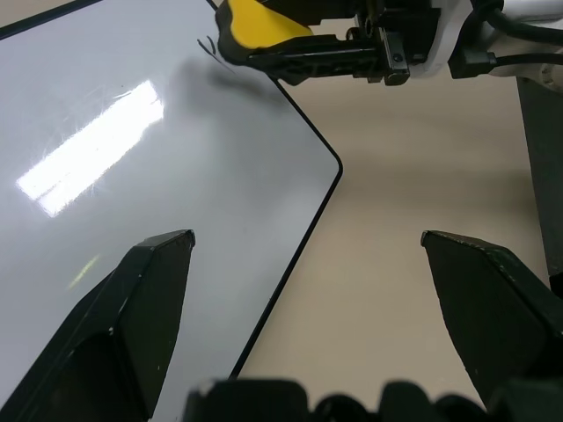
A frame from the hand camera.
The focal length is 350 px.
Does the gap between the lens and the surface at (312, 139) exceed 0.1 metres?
Yep.
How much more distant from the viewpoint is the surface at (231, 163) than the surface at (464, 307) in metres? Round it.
0.14
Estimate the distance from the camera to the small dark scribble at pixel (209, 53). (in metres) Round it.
0.23
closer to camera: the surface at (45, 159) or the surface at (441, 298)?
surface at (441, 298)
